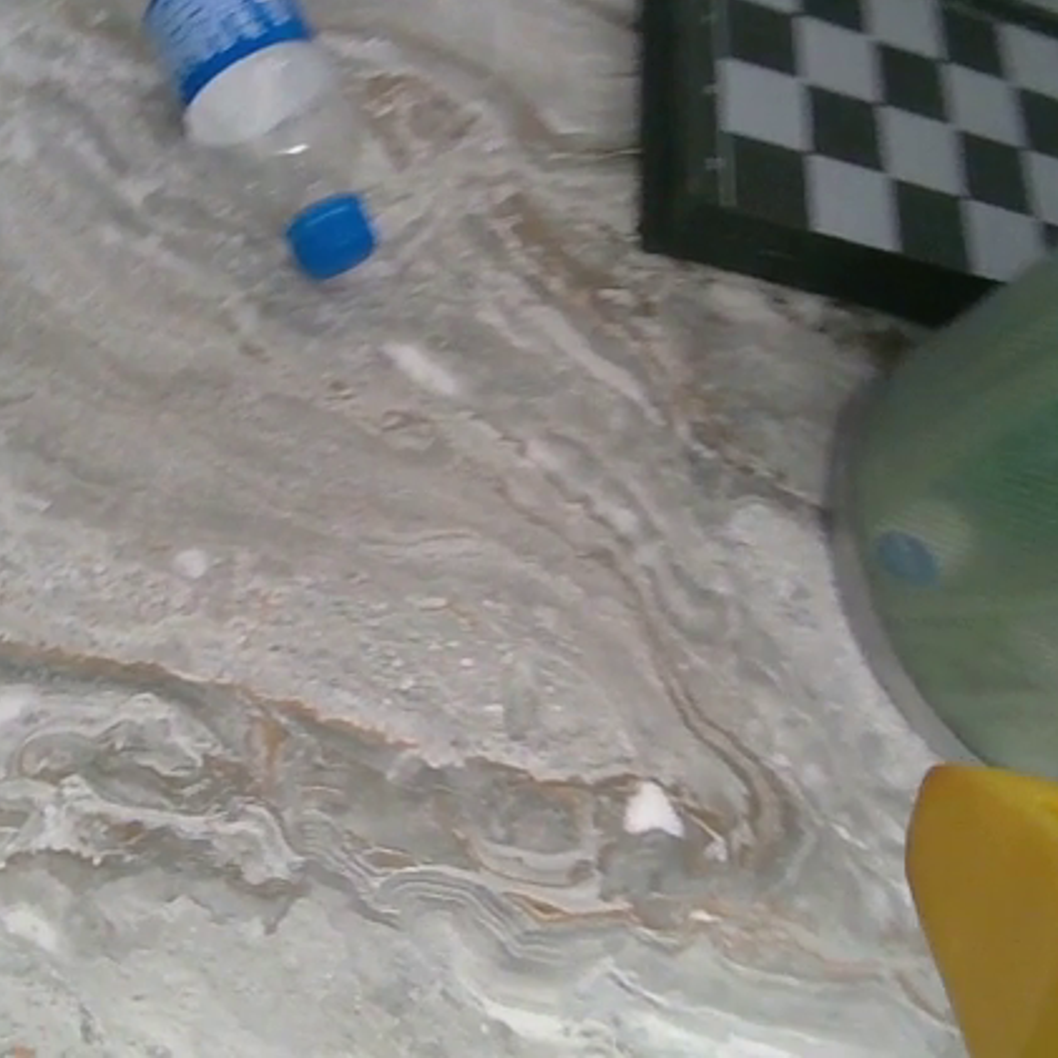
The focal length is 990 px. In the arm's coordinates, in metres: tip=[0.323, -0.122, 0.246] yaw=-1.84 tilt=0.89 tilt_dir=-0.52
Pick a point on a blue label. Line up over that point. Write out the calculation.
Blue label: at (227, 8)
Spot straight below the gripper: (207, 861)
Error right in the picture ≈ -0.022 m (measured in the arm's xy plane; from this camera angle, the point appears right of the landing spot)
Error up in the picture ≈ 0.273 m
Picture right, in the arm's axes = (cos(yaw), sin(yaw)) = (cos(-1.84), sin(-1.84)) = (-0.266, -0.964)
Picture up, in the arm's axes = (-sin(yaw), cos(yaw)) = (0.964, -0.266)
Move = error right × picture right + error up × picture up = -0.022 × (-0.266, -0.964) + 0.273 × (0.964, -0.266) = (0.269, -0.051) m
Goal = tip + move = (0.323, -0.122) + (0.269, -0.051) = (0.592, -0.173) m
Distance to move = √(0.269² + (-0.051)²) = 0.274 m
Lined up before the move (within 0.02 m)? 0.274 ≥ 0.02, so no
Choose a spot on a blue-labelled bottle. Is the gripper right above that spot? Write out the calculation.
Blue-labelled bottle: at (265, 104)
Spot straight below the gripper: (207, 861)
Error right in the picture ≈ -0.005 m (measured in the arm's xy plane; from this camera angle, the point appears right of the landing spot)
Error up in the picture ≈ 0.244 m
Picture right, in the arm's axes = (cos(yaw), sin(yaw)) = (cos(-1.84), sin(-1.84)) = (-0.266, -0.964)
Picture up, in the arm's axes = (-sin(yaw), cos(yaw)) = (0.964, -0.266)
Move = error right × picture right + error up × picture up = -0.005 × (-0.266, -0.964) + 0.244 × (0.964, -0.266) = (0.237, -0.060) m
Goal = tip + move = (0.323, -0.122) + (0.237, -0.060) = (0.560, -0.182) m
Distance to move = √(0.237² + (-0.060)²) = 0.244 m
Lined up (within 0.02 m)? 0.244 ≥ 0.02, so no
